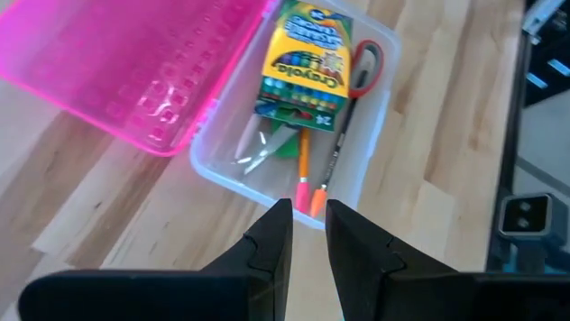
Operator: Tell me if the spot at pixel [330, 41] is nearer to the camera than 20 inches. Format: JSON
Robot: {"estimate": true}
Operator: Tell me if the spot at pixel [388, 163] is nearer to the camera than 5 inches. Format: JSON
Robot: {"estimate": false}
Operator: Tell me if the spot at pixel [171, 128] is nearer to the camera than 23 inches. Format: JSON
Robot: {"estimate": true}
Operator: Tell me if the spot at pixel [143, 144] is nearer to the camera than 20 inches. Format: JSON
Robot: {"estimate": true}
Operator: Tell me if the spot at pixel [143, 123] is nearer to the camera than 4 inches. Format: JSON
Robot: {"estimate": false}
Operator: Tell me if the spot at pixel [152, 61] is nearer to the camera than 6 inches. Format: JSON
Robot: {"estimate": false}
